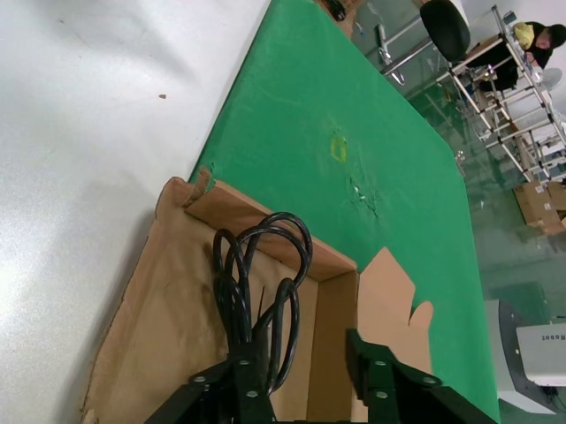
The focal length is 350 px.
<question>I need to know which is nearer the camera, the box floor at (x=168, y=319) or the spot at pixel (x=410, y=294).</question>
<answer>the box floor at (x=168, y=319)</answer>
